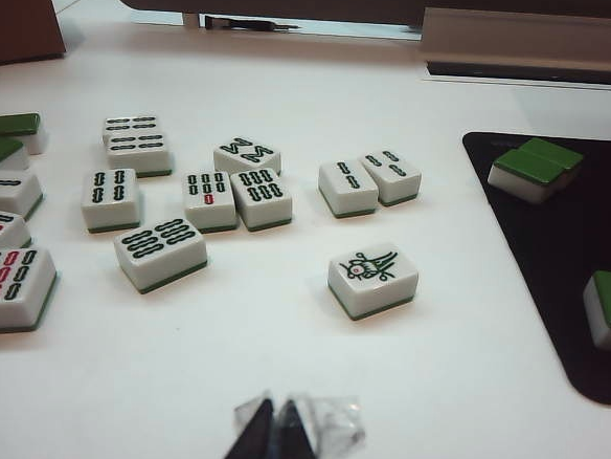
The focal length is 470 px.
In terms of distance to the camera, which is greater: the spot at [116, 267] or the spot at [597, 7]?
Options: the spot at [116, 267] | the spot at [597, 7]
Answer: the spot at [597, 7]
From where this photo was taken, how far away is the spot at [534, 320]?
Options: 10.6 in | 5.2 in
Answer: 10.6 in
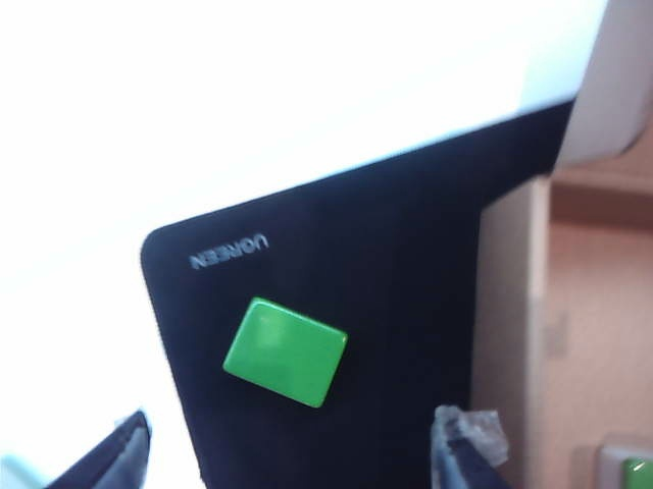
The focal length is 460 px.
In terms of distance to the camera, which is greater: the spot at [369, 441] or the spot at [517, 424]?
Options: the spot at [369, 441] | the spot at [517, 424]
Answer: the spot at [369, 441]
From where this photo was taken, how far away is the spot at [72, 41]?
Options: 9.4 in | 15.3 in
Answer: 9.4 in
